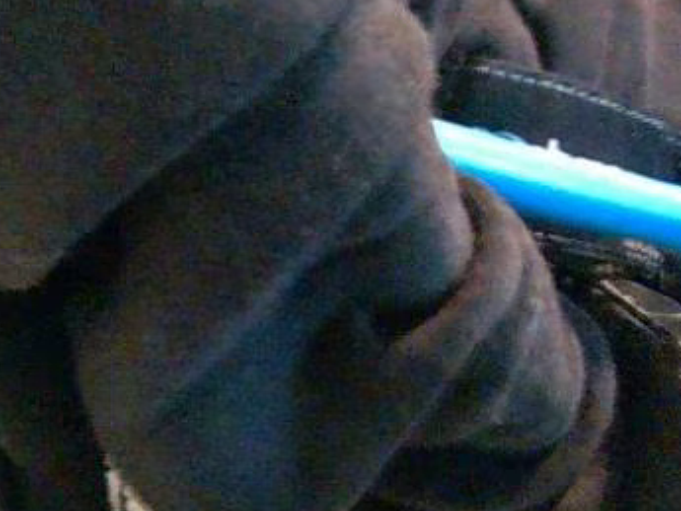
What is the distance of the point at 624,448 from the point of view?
0.09m

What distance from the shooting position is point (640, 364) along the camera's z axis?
0.09 m

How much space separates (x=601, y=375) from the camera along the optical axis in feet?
0.30

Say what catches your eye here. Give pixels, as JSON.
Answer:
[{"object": "blue bar", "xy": [646, 214]}]

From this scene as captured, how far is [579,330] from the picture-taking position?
9.3cm
